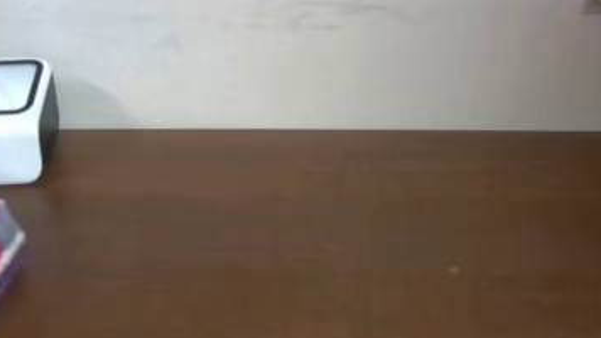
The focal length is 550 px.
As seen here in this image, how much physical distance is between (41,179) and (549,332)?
0.438m

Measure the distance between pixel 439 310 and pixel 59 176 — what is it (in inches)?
14.26

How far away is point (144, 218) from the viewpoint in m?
0.451

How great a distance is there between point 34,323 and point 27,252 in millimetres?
86

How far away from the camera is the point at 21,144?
47.3 centimetres

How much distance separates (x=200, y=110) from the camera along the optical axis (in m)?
0.618

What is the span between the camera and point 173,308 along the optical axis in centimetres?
35.4

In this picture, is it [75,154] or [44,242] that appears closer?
[44,242]

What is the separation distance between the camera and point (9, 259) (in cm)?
34.3

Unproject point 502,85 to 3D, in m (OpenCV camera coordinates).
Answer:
(0.214, -0.089, 0.632)

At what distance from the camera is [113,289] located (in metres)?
0.367

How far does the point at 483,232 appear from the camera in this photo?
46.2 centimetres

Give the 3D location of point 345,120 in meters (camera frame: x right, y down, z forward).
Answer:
(0.048, -0.054, 0.637)

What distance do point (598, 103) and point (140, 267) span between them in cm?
52.8

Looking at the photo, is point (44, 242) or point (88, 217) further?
point (88, 217)

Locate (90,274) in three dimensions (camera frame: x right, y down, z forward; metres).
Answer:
(-0.153, 0.077, 0.379)

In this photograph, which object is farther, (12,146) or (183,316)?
(12,146)

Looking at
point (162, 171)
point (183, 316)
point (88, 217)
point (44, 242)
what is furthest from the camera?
point (162, 171)

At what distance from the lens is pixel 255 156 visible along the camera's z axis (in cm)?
57.0

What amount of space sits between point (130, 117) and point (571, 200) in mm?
450

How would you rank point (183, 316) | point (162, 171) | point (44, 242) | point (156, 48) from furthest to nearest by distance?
point (156, 48) > point (162, 171) > point (44, 242) > point (183, 316)

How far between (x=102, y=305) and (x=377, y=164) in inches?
12.22

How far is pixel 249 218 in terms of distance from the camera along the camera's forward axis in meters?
0.460
